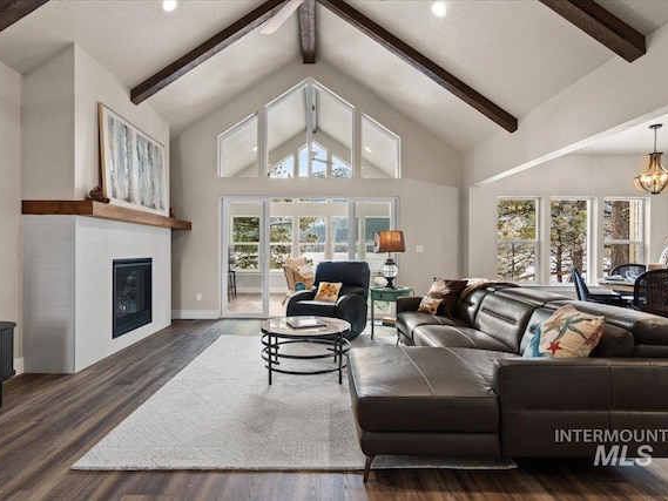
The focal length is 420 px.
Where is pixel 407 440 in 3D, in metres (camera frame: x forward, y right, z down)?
(2.10, 0.37, 0.95)

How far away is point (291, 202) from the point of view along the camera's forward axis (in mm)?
6996

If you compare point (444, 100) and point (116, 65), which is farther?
point (444, 100)

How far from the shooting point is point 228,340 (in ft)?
17.1

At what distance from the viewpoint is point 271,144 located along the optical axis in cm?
702

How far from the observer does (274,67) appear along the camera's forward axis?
22.0ft

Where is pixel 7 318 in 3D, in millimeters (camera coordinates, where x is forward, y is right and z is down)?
(3719, -2977, 620)

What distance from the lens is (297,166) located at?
7.00m

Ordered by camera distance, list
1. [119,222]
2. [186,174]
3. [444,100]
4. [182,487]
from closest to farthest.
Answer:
[182,487]
[119,222]
[444,100]
[186,174]

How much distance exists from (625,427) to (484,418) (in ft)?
2.27

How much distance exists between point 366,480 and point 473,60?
4359 mm

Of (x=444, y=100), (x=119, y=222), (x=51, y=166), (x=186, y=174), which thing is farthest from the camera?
(x=186, y=174)

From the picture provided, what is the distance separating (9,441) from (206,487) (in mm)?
1415

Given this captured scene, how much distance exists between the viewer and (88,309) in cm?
409

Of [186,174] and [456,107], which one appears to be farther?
[186,174]

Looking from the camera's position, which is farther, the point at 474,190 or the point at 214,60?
the point at 474,190

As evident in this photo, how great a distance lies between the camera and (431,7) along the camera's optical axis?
14.0 feet

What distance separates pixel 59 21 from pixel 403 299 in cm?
434

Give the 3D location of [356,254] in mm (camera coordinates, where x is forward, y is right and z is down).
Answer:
(7023, 373, 58)

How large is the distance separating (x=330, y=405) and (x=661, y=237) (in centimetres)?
718

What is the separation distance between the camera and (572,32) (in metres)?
3.58

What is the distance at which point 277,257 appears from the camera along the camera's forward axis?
22.9ft

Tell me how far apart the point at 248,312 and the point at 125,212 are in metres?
2.98
